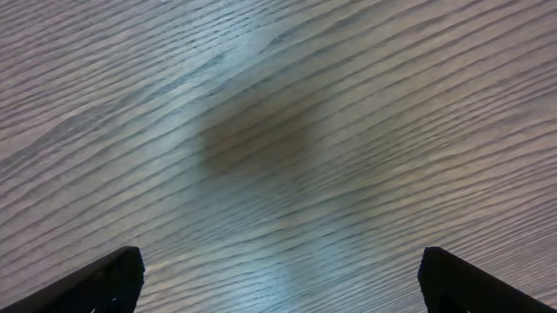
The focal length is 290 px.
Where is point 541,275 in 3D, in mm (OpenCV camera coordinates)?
(229, 104, 255)

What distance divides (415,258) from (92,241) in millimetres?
251

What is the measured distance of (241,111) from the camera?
0.651ft

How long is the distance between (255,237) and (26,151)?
16.7cm

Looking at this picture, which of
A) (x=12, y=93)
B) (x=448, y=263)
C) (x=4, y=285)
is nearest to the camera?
(x=448, y=263)

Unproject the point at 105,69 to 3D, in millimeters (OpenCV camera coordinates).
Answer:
(-111, -55, 185)

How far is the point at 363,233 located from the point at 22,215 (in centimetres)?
24.8

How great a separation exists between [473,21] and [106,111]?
0.831ft

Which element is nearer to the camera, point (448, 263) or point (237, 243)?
point (448, 263)

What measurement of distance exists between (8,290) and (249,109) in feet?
0.736

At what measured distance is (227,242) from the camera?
0.220 meters

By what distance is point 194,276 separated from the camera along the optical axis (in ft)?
0.738

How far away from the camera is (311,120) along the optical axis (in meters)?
0.204

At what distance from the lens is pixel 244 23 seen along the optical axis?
186 mm

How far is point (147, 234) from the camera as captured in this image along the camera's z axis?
0.214 metres

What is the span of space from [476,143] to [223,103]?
7.43 inches

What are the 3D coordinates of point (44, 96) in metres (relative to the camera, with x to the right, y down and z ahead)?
(-0.151, -0.038, 0.186)

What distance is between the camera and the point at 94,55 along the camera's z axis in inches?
7.19

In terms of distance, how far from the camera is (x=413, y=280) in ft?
0.800

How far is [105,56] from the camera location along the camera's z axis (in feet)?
0.601

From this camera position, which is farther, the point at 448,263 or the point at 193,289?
the point at 193,289

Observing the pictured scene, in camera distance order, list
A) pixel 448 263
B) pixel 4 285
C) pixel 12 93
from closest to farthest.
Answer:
pixel 448 263 < pixel 12 93 < pixel 4 285

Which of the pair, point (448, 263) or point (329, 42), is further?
point (329, 42)
